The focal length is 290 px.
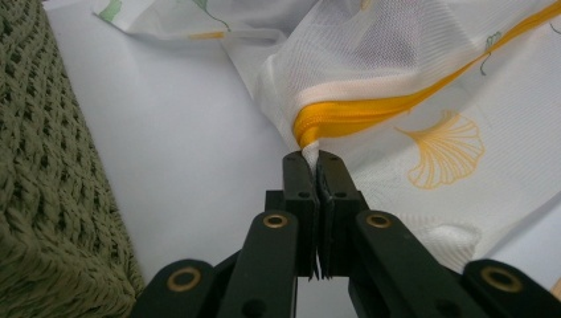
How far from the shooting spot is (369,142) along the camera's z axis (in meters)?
0.166

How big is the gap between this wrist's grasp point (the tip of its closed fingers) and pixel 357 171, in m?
0.051

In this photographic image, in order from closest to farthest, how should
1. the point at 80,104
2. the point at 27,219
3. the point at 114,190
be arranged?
the point at 27,219 → the point at 114,190 → the point at 80,104

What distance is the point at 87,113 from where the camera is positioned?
209mm

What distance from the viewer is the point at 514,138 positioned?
0.551 ft

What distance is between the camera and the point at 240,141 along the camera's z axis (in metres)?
0.180

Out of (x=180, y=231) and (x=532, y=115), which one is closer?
(x=180, y=231)

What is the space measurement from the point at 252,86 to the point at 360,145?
0.298 feet

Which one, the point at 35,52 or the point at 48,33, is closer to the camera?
the point at 35,52

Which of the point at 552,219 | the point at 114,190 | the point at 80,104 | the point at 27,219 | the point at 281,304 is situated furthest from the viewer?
the point at 80,104

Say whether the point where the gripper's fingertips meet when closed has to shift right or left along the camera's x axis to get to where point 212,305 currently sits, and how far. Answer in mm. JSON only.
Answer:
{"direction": "left", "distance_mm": 23}

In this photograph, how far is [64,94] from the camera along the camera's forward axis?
0.625 feet

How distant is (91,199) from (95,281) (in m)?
0.050

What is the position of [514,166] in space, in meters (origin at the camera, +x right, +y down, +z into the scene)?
(0.129, 0.004, 0.156)

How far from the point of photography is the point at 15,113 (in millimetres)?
109

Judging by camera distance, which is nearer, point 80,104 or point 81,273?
point 81,273

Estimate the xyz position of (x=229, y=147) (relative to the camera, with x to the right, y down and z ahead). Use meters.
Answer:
(-0.031, -0.007, 0.178)

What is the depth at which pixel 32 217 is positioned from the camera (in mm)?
79

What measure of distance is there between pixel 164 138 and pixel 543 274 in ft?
0.682

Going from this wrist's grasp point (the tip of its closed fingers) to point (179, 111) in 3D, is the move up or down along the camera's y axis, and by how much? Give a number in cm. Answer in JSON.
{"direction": "up", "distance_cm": 3.9}

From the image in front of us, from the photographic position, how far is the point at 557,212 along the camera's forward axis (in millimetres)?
138

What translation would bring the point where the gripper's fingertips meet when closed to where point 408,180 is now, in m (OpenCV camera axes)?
(0.057, 0.005, 0.037)

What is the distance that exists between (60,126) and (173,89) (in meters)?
0.088

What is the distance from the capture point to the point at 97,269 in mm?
92

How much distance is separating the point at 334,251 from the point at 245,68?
0.587 ft

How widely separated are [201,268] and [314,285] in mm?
79

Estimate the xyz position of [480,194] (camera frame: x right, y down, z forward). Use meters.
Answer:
(0.104, 0.018, 0.146)
